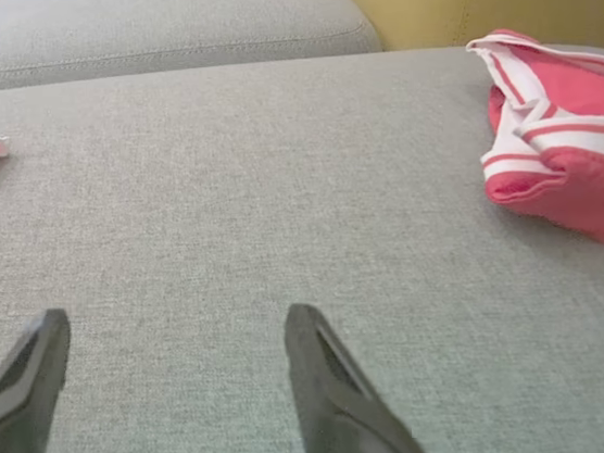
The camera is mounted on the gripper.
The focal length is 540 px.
Camera-to-point <576, 67> range?
32.9 cm
Camera-to-point <563, 280> range?
22.4 cm
Camera-to-point <502, 138> range?
27.3 cm
